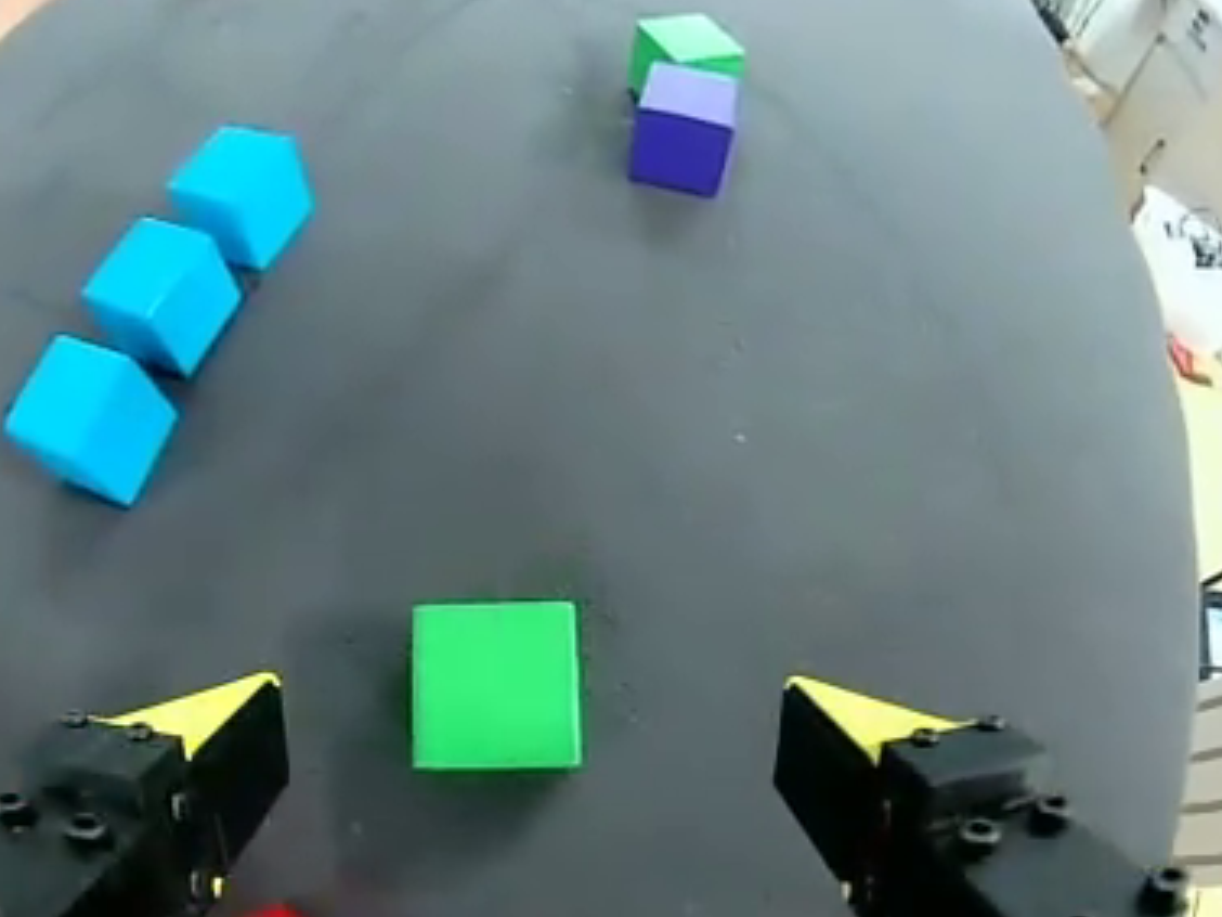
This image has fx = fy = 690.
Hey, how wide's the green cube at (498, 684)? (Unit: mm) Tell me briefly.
The span of the green cube at (498, 684) from edge to edge is 30 millimeters.

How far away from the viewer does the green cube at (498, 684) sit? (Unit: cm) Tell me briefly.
From the viewpoint of this photo, the green cube at (498, 684) is 11.7 centimeters away.

